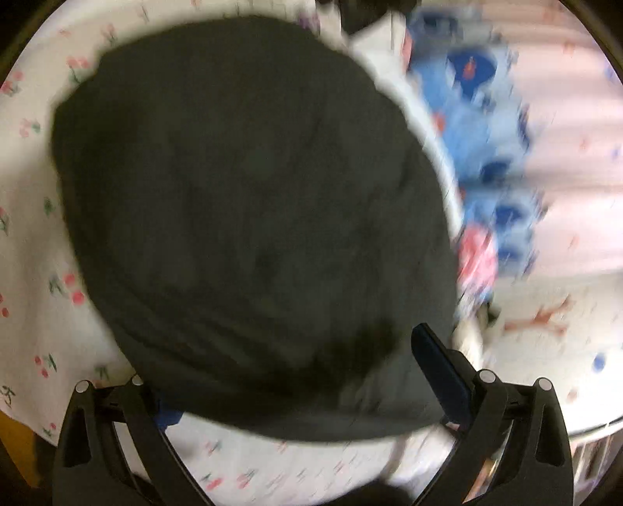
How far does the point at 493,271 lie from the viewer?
98.3 centimetres

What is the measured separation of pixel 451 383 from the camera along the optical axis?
6.6cm

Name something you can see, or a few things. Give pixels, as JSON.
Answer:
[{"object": "cherry-print bedsheet", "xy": [34, 241]}, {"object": "black puffer jacket", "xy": [249, 202]}]

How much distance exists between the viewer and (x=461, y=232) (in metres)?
0.876

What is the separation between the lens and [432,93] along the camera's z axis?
69.3 cm

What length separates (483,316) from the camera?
0.977 metres

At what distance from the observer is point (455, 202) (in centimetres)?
86.9

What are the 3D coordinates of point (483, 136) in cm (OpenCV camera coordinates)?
(75.8, -54.9, 74.7)

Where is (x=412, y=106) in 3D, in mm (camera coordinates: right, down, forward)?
(345, -530, 642)

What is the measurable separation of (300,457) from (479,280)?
1.125 metres

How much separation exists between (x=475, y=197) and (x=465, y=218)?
4.68 inches

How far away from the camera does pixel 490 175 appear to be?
90.2cm

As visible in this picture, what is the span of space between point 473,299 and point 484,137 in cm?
77.7

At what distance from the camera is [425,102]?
734 mm

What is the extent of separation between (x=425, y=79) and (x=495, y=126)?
1.242ft
